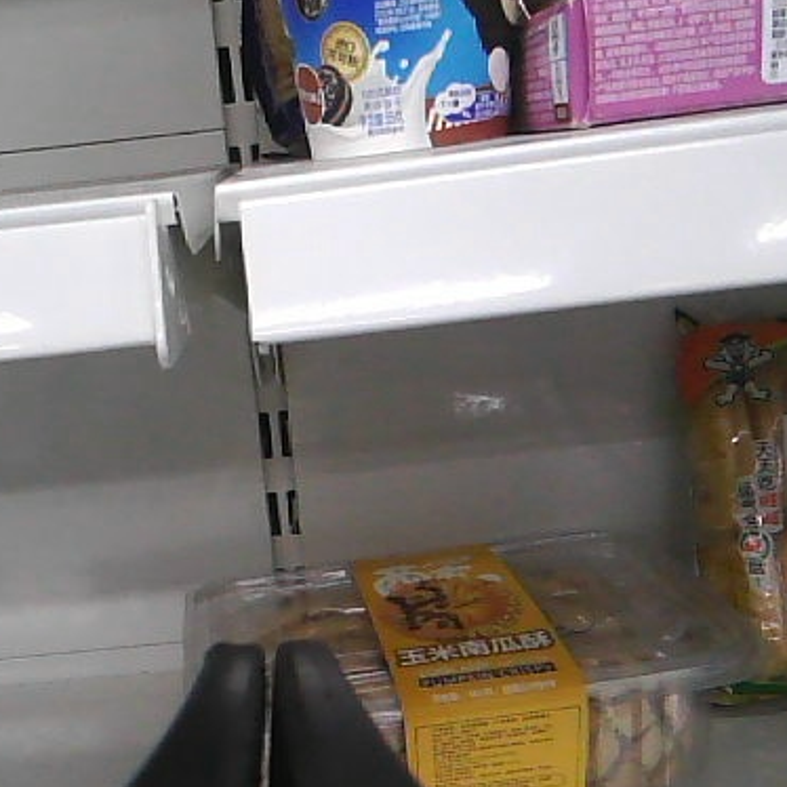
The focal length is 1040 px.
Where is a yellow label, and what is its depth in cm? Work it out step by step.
Position in the image: (489, 682)
Endpoints: (404, 719), (578, 669)
Span in the image = √((578 - 404)² + (719 - 669)²) = 181 px
Physical span ≈ 7.2 cm
Distance = focal length · physical span / span in the image = 1040 · 7.2 / 181 = 41.4 cm
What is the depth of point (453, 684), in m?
0.410
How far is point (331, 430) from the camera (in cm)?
58.8
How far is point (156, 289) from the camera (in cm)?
22.3
